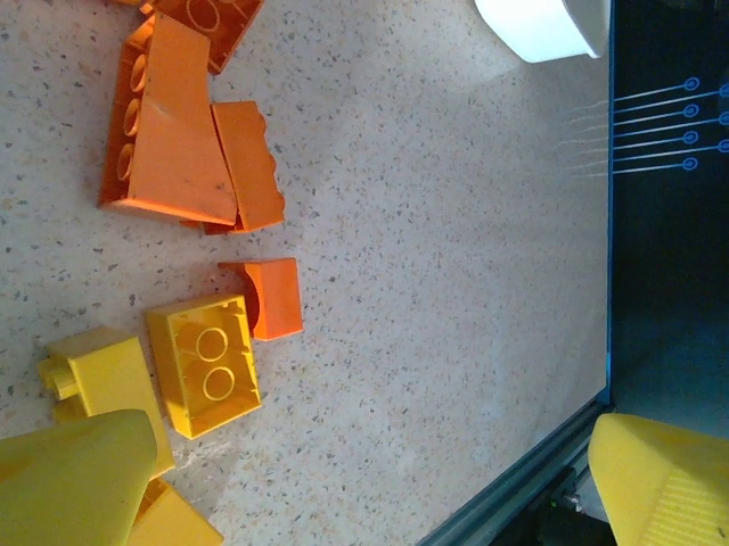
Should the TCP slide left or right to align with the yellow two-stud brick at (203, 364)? Easy: left.
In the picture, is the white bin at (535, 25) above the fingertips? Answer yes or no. Yes.
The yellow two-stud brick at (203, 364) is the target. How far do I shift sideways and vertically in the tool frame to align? Move 0.064 m to the left and 0.034 m down.
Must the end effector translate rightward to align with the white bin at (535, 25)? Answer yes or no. yes
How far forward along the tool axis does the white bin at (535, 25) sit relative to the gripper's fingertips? 0.320 m or so.
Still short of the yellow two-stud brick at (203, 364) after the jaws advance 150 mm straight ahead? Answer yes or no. no
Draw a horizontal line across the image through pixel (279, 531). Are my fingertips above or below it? In the image, the fingertips are above pixel (279, 531).
